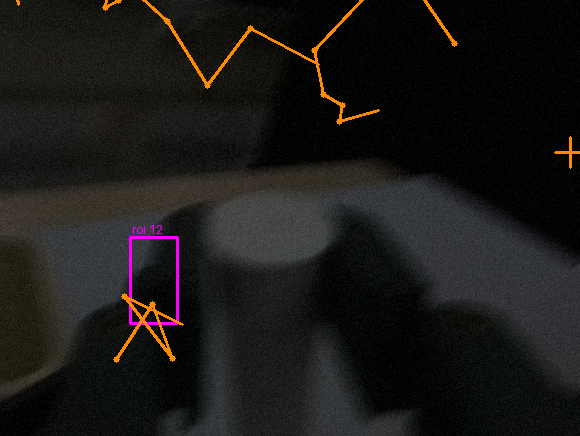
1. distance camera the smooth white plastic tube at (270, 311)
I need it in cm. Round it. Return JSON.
{"answer_cm": 9}
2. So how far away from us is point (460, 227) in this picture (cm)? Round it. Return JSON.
{"answer_cm": 59}
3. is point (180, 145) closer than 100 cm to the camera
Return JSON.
{"answer": false}
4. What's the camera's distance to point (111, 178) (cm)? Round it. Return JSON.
{"answer_cm": 187}
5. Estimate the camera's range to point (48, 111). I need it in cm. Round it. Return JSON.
{"answer_cm": 227}
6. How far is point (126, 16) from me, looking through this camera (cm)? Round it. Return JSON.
{"answer_cm": 147}
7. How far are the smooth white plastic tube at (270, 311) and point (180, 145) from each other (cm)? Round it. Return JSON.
{"answer_cm": 210}
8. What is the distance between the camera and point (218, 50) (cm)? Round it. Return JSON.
{"answer_cm": 171}
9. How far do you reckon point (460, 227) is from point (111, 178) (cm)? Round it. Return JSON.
{"answer_cm": 160}
